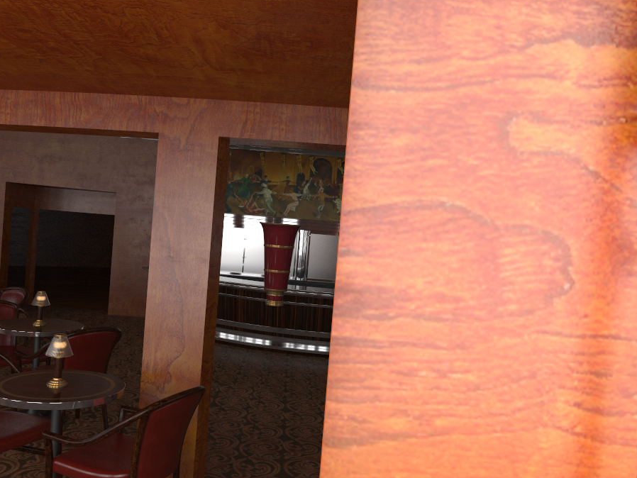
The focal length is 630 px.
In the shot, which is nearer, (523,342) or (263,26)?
(523,342)

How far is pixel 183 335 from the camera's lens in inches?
136

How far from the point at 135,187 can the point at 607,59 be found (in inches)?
485

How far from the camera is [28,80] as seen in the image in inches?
130

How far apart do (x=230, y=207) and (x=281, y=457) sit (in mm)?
8977

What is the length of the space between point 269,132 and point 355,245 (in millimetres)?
2566

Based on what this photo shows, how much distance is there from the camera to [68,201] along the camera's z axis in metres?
12.9

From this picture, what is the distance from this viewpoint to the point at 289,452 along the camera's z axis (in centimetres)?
445

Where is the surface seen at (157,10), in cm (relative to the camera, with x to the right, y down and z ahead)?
(-52, -74, 205)

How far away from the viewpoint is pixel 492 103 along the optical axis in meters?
0.93

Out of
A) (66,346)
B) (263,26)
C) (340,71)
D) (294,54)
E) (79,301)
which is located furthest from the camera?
(79,301)

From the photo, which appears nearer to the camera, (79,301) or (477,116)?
(477,116)

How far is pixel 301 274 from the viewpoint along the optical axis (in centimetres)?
1298

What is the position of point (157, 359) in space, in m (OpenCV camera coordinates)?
(-0.89, 0.67, 3.47)

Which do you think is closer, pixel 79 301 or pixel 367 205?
pixel 367 205

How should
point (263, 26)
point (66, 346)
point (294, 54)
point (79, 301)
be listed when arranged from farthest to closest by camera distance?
1. point (79, 301)
2. point (66, 346)
3. point (294, 54)
4. point (263, 26)

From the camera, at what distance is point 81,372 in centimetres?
336

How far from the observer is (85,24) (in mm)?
2261

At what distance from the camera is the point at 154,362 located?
3.47 m

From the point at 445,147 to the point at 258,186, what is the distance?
12099 mm

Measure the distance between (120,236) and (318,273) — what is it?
13.4 ft

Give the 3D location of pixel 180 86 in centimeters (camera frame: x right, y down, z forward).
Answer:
(-69, -77, 317)

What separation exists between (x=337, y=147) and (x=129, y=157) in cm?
989
